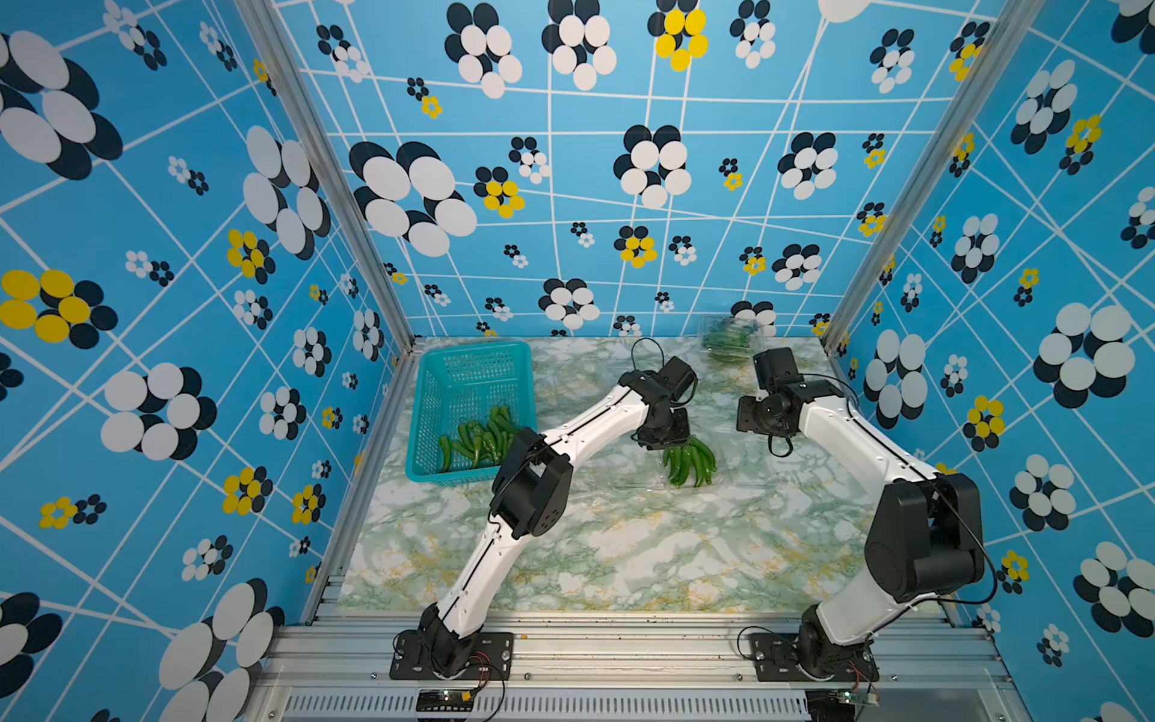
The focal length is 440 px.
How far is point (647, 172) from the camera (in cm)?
91.8
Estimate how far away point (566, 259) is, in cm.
107.4
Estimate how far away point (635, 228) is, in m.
1.017
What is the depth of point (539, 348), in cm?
120.7
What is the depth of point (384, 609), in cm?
80.4
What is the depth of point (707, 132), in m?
0.857
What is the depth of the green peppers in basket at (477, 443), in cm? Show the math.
Endpoints: (442, 462), (512, 424)
Actual size ~ 17.2 cm
Size in pixels = sqrt((512 - 442)**2 + (462 - 424)**2) = 80 px
Depth = focal length * actual size / size in pixels = 440 * 17.2 / 80 = 94.6 cm
